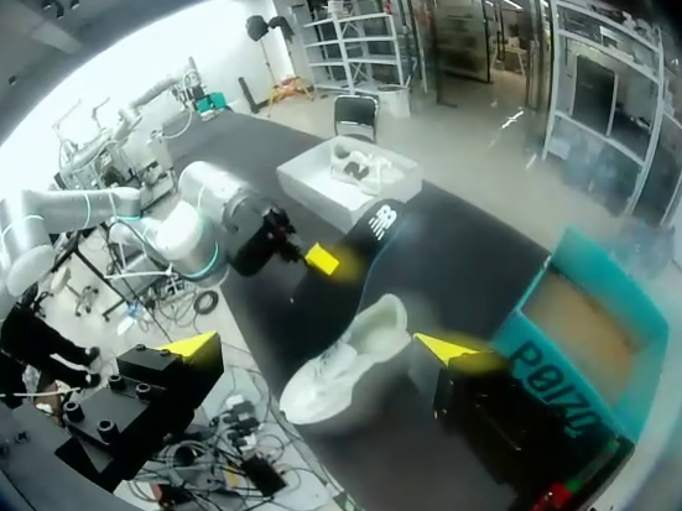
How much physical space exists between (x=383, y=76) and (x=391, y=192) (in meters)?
4.120

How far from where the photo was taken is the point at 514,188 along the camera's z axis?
1.827 metres

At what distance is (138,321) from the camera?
156.4 centimetres

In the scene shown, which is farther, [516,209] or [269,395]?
[516,209]

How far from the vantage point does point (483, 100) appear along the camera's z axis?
122.72 inches

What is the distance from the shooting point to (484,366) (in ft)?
0.231

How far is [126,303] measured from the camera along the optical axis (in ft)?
5.448

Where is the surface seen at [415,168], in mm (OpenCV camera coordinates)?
(214, -242, 694)

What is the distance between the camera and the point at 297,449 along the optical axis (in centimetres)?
88.6

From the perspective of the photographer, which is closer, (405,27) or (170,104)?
(405,27)

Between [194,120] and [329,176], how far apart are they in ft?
7.792

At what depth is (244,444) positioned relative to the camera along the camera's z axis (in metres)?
0.876

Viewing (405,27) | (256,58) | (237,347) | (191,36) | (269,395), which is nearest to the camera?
(269,395)

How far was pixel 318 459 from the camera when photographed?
1.197 feet

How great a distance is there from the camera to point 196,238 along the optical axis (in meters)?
0.396

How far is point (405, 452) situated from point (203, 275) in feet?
1.586

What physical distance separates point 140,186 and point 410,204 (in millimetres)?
3327

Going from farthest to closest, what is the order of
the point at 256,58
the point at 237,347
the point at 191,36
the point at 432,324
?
the point at 256,58
the point at 191,36
the point at 237,347
the point at 432,324

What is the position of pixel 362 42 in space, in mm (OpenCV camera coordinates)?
(432, -3467, 3237)

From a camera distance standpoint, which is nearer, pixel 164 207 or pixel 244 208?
pixel 244 208

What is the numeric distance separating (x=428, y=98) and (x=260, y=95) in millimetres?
3119

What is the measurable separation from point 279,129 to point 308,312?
135.3cm

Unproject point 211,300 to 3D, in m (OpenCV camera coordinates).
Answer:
(-0.880, 0.314, 1.615)
